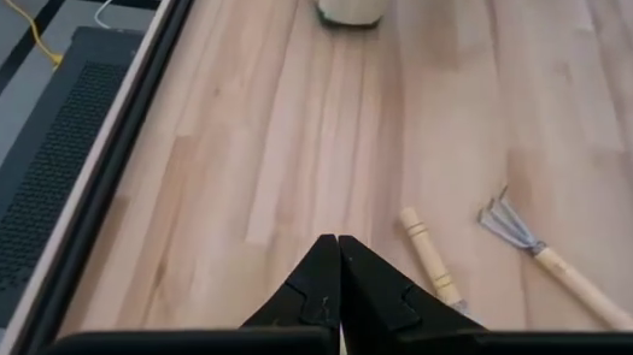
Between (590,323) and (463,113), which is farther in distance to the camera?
(463,113)

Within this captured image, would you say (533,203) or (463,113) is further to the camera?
(463,113)

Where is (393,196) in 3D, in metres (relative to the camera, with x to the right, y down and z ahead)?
(0.075, 0.019, 0.387)

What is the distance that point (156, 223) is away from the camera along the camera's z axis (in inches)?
14.00

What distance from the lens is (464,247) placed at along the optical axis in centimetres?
36.7

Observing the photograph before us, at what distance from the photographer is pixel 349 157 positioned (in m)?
0.406

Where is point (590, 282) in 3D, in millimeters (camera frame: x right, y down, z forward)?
(238, 92, 343)

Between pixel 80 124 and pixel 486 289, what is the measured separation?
0.601 meters

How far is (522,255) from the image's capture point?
367 mm

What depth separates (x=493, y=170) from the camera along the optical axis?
0.411 metres

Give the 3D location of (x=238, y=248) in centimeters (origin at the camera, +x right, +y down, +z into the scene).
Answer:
(-7.1, 6.5, 35.0)

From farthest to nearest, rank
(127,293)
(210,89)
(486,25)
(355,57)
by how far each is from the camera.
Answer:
(486,25)
(355,57)
(210,89)
(127,293)

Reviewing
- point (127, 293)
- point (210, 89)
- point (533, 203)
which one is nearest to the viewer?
point (127, 293)

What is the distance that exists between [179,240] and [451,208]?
0.261 meters

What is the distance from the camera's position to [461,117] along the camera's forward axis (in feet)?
1.450

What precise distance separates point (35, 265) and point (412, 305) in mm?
573

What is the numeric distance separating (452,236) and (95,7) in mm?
1879

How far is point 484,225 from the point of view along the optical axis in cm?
37.8

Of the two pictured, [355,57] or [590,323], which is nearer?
[590,323]

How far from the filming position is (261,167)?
15.45 inches

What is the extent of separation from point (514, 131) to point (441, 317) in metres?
0.431

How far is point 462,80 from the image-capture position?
1.540 feet

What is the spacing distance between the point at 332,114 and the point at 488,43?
23.6cm
